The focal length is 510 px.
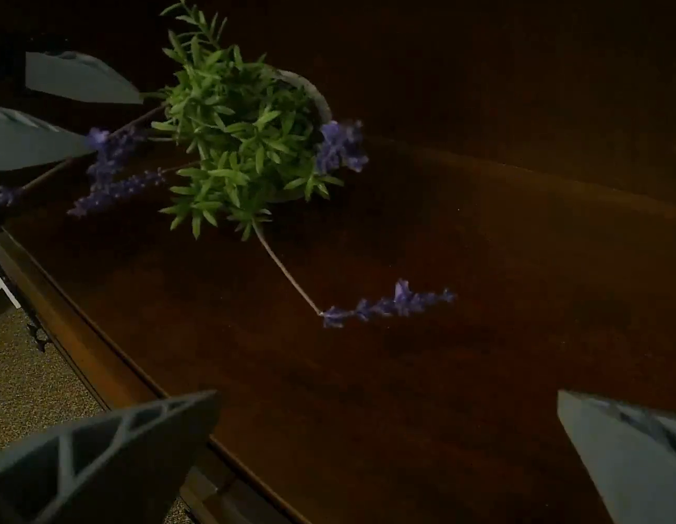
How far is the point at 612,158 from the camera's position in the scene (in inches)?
12.29

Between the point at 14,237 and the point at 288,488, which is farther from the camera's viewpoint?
the point at 14,237

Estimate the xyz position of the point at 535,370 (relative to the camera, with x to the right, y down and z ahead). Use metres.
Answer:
(0.091, 0.050, 0.225)

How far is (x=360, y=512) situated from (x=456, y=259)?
0.161 m

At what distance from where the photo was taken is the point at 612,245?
28.2 cm

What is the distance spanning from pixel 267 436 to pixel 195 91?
0.588ft

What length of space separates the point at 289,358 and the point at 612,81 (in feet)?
0.829

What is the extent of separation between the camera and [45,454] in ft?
0.234

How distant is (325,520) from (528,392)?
103mm

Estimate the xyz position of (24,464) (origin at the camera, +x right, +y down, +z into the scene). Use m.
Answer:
(-0.044, 0.028, 0.068)

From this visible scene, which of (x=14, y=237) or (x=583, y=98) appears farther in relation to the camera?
(x=14, y=237)

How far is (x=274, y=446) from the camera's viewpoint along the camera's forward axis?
0.743ft

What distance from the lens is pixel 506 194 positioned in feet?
1.140

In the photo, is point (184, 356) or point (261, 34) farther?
point (261, 34)

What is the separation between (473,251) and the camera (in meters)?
0.306

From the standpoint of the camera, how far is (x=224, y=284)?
33.3cm

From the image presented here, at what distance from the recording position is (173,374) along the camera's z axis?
27.7 cm
